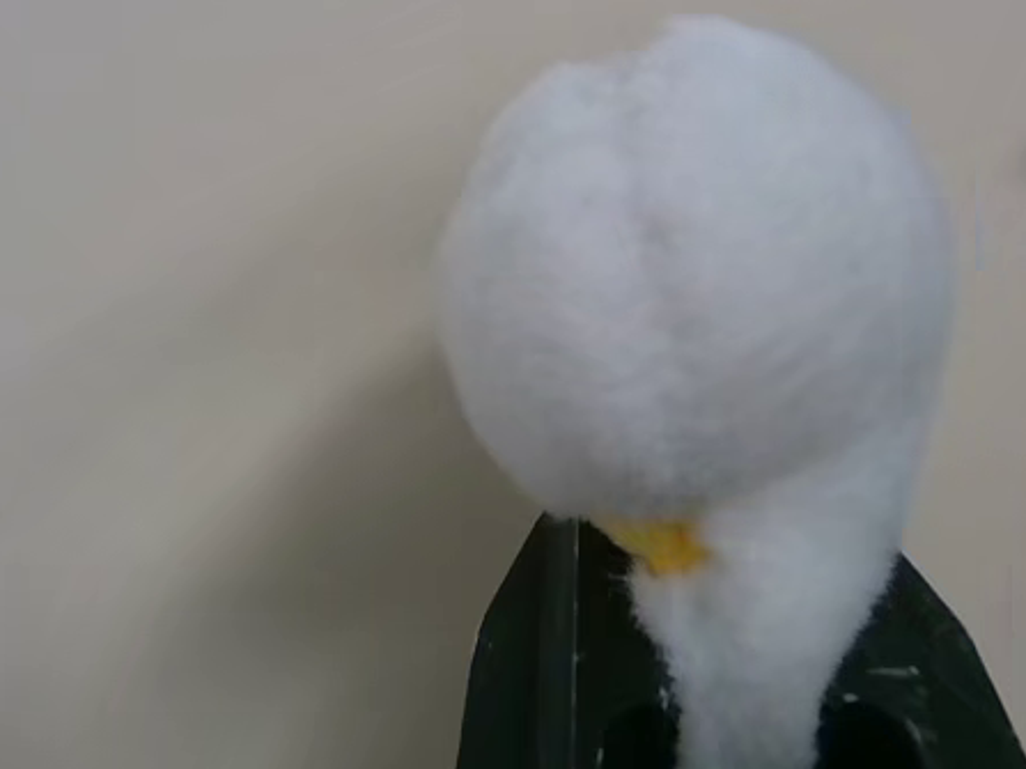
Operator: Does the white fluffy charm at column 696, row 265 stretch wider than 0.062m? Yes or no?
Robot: No
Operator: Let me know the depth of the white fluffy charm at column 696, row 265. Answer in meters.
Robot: It's 0.059m away.
